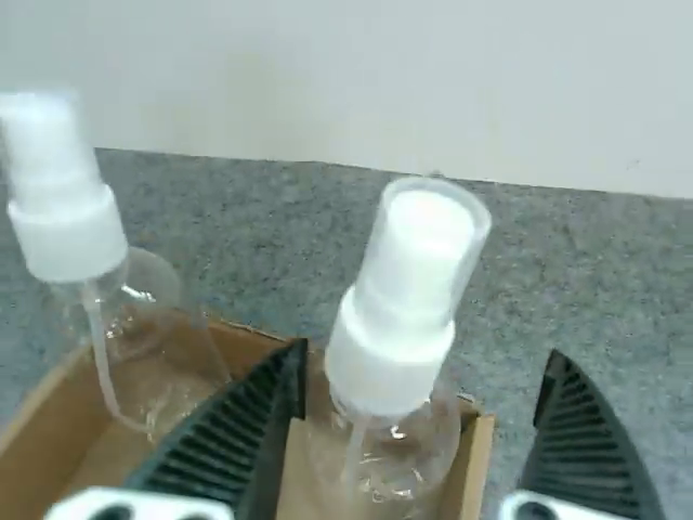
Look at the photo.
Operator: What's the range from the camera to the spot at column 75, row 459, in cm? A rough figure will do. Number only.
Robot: 19
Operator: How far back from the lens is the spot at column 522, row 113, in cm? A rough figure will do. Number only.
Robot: 26
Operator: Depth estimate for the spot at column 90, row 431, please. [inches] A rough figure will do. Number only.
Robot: 8
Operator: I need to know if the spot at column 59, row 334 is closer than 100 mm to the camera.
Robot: no
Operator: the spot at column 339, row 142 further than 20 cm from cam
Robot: yes
